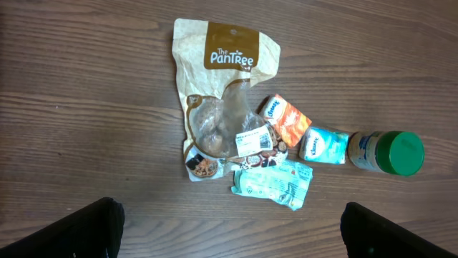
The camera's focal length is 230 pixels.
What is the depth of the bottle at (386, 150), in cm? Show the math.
Real size ≈ 5.9 cm
Edge pixels: (386, 132), (386, 172)
Size in pixels = 172 - 132 = 40 px
Depth = focal length × real size / size in pixels = 230 × 5.9 / 40 = 33.9 cm
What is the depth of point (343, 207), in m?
0.406
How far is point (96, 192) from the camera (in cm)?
31.1
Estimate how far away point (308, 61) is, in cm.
39.3
